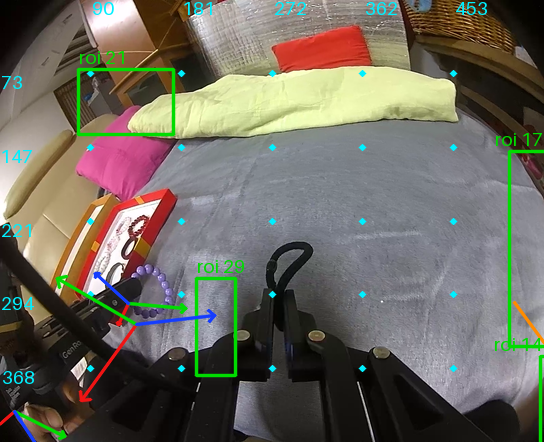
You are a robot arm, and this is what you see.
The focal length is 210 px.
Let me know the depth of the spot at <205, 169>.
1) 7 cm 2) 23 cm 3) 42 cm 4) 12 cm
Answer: 3
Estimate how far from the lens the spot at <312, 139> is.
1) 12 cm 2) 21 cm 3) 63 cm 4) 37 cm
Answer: 4
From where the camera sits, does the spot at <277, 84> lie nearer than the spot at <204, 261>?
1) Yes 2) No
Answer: 2
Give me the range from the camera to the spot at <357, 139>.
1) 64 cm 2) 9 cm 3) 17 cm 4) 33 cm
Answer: 4
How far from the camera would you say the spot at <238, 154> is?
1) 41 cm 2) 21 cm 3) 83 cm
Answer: 1
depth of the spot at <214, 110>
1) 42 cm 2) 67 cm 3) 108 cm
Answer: 1
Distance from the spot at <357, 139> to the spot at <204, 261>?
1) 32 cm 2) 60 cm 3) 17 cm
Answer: 1
